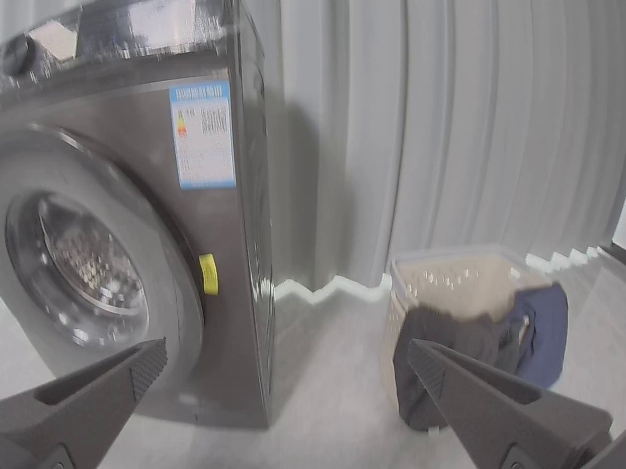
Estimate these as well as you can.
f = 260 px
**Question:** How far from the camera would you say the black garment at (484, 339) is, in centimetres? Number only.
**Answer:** 35.7

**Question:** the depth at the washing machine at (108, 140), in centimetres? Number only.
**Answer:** 27.1

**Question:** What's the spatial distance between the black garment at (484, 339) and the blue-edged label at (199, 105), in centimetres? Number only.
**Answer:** 55.9

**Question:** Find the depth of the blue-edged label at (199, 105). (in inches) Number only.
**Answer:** 10.2

